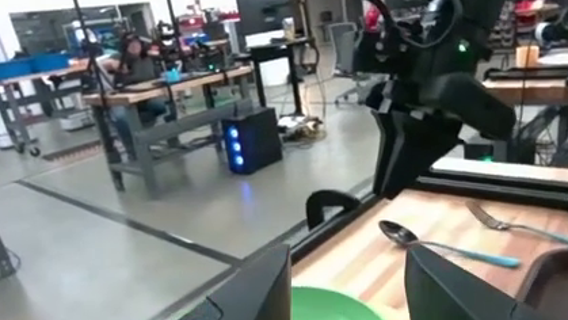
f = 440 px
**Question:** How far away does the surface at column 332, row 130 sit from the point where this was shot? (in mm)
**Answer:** About 4850 millimetres from the camera.

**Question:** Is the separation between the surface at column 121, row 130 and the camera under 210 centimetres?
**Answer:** nope

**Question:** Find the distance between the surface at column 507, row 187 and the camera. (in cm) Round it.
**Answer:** It's about 73 centimetres away.

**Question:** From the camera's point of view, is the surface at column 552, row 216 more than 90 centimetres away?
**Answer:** nope

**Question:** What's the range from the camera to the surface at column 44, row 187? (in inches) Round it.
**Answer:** 179 inches from the camera.

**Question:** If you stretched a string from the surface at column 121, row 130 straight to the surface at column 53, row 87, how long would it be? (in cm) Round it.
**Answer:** Roughly 176 centimetres.

